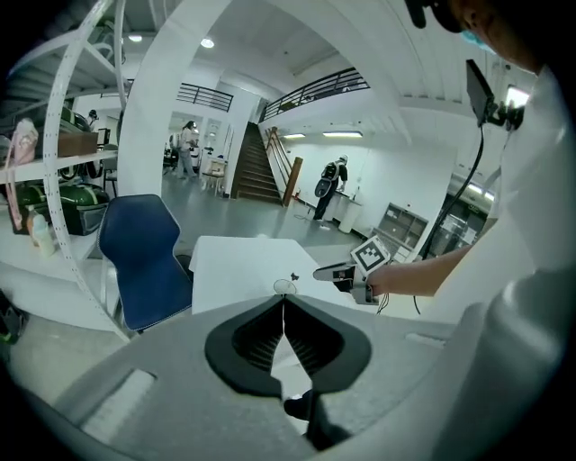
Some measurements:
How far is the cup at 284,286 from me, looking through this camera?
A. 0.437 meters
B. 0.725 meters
A.
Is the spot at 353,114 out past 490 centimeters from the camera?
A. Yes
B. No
B.
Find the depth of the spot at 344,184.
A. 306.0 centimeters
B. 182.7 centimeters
A.
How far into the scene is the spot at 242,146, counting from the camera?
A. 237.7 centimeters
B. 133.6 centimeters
A.
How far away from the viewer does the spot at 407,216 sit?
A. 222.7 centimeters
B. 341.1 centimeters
A.
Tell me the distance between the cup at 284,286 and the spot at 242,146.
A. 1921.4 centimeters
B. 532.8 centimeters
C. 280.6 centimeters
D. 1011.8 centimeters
C.
